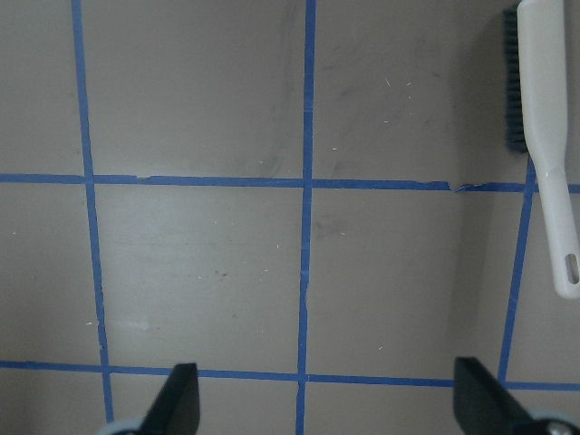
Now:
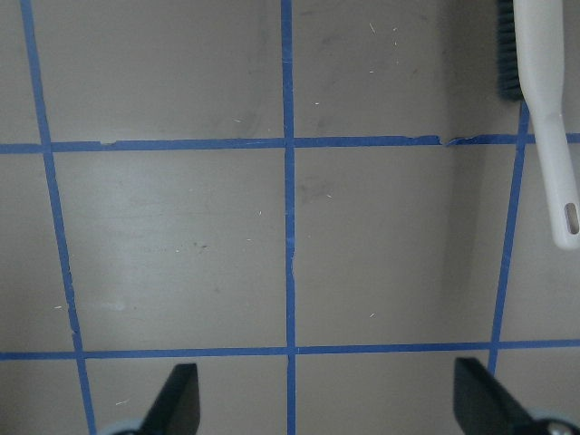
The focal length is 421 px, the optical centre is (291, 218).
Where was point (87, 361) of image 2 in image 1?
[111, 375]
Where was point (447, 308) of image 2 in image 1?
[454, 346]
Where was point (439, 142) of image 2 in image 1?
[448, 188]
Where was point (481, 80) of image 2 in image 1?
[490, 132]
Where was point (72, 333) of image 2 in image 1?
[100, 348]
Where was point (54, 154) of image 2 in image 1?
[95, 185]
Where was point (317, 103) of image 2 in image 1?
[335, 148]
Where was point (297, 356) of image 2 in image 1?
[307, 383]
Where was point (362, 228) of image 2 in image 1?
[373, 265]
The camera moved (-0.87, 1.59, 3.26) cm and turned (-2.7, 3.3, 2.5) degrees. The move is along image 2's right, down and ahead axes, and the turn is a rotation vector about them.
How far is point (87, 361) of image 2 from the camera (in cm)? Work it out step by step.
Match in image 1: (111, 375)
Lens distortion: small
Corrected for the turn = (111, 375) rotated by (2.7, -3.3, -2.5) degrees = (92, 365)
Disparity in x = 92 - 87 = 5 px, too small to triangulate
Estimated depth ≈ 49.1 cm
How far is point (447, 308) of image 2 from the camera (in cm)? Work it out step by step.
Match in image 1: (454, 346)
Lens distortion: small
Corrected for the turn = (454, 346) rotated by (2.7, -3.3, -2.5) degrees = (430, 316)
Disparity in x = 430 - 447 = -17 px
Pixels from centre = 430 - 291 = 139 px
Depth = (focal length × move right - pixels from centre × move ahead) / disparity = (421 × (-0.87) - 139 × 3.26) / (-17) = (-366.27 - 453.14) / (-17) = -819.41 / (-17) = 48.2 cm
